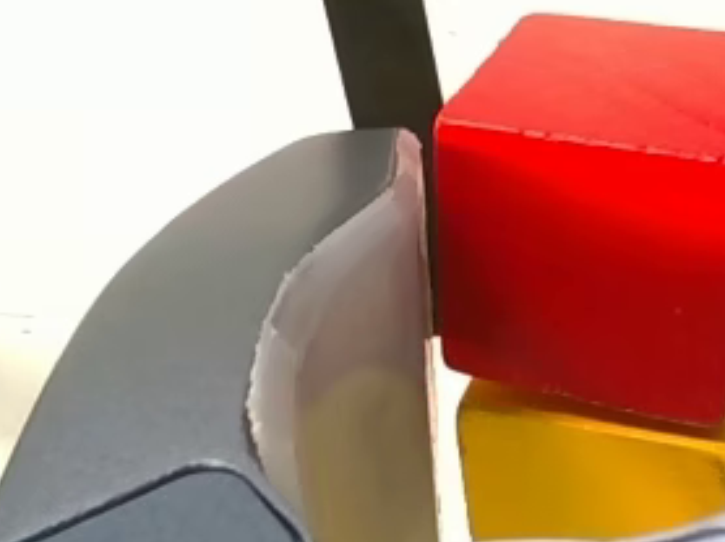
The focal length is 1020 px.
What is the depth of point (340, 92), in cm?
17.9
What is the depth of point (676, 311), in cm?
12.2
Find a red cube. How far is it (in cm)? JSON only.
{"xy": [606, 155], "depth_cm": 11.8}
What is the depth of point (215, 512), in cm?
7.1
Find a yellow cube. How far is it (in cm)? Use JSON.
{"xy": [554, 467], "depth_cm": 14.0}
